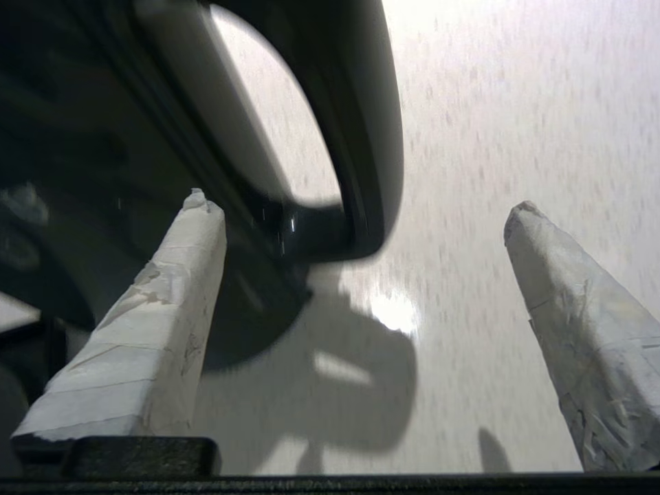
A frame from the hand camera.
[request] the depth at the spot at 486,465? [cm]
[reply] 21.4 cm
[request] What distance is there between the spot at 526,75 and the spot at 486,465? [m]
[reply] 0.257 m
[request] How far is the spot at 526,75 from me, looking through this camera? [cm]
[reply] 31.3 cm
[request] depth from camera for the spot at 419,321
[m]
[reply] 0.250 m
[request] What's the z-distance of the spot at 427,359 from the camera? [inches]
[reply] 9.5 in
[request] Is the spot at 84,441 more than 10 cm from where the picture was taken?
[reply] no
